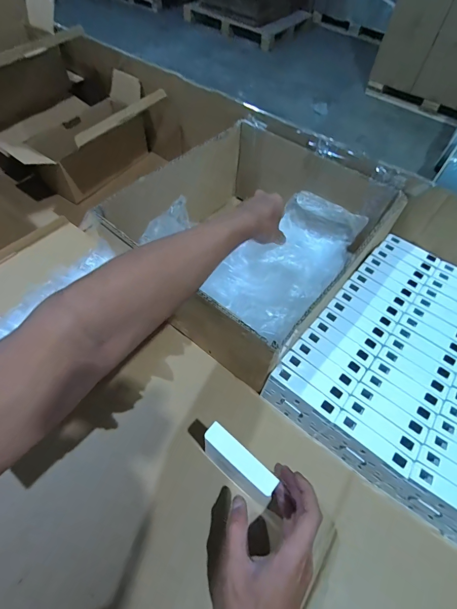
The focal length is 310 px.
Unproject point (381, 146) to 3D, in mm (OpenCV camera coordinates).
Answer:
(1015, -1049, 2083)

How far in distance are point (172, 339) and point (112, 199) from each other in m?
0.22

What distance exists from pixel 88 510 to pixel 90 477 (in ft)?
0.11

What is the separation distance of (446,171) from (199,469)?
1918 mm

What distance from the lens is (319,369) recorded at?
14.85 inches

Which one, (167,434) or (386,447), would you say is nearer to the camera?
(386,447)

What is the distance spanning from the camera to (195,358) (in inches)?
18.42

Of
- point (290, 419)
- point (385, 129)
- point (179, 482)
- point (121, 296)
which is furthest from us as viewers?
point (385, 129)

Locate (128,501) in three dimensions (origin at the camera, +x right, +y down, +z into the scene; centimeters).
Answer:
(-11.7, 23.2, 37.0)

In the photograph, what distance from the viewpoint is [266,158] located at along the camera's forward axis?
56.0 cm

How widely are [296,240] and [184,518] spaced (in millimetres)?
431

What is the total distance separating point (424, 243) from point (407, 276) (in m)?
0.07

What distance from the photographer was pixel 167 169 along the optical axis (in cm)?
46.5

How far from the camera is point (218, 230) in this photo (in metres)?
0.35

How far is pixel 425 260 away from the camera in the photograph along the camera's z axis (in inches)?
18.86

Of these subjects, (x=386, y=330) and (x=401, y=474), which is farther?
(x=386, y=330)

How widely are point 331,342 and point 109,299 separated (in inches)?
10.93

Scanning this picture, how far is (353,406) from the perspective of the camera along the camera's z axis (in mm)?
358

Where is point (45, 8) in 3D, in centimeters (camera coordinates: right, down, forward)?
(-34.7, -56.3, 59.8)

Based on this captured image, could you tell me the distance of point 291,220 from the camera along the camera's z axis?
0.58 metres

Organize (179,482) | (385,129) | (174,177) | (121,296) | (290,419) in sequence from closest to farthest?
(121,296)
(179,482)
(290,419)
(174,177)
(385,129)

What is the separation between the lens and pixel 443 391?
371 millimetres

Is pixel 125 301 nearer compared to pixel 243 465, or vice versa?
pixel 125 301
